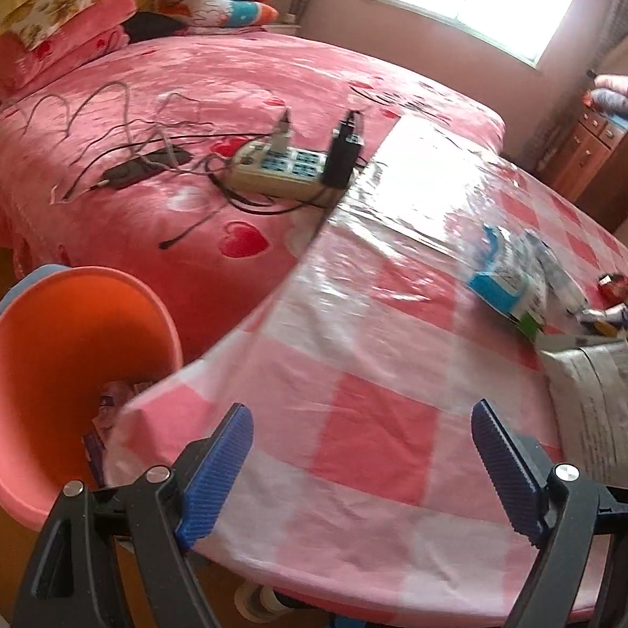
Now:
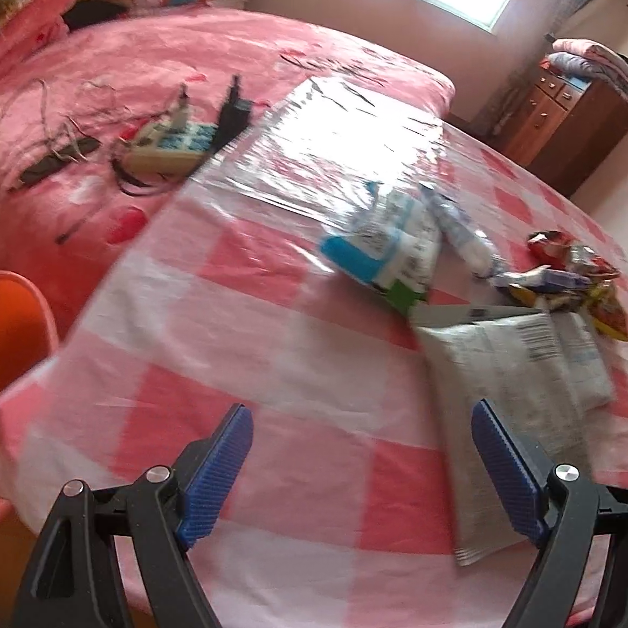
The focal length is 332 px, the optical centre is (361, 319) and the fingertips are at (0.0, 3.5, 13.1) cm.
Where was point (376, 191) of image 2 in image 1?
[499, 236]
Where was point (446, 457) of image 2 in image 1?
[562, 453]
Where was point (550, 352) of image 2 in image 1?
out of view
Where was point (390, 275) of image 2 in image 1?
[521, 308]
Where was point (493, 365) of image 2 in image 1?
[596, 381]
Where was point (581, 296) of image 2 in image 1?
out of view
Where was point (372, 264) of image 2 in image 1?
[509, 299]
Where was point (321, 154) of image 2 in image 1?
[438, 197]
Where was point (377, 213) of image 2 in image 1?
[508, 257]
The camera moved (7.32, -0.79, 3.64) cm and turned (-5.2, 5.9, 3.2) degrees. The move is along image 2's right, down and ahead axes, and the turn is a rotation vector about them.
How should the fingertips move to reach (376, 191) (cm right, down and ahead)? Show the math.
In image 1: (499, 236)
Lens distortion: too large to triangulate
Estimated depth ~ 21.7 cm
Right of the camera ~ 1.0 cm
Down from the camera ~ -8.9 cm
From the fingertips = (right, down, depth) - fingertips = (1.0, -8.9, 21.7) - (0.0, 3.5, 13.1) = (1.0, -12.4, 8.6) cm
Between the fingers? no
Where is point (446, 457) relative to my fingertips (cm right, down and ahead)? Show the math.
In image 1: (562, 453)
Lens distortion: too large to triangulate
Estimated depth ~ 15.9 cm
Right of the camera ~ 4.5 cm
Down from the camera ~ 7.3 cm
From the fingertips = (right, down, depth) - fingertips = (4.5, 7.3, 15.9) - (0.0, 3.5, 13.1) = (4.5, 3.8, 2.8) cm
Between the fingers? no
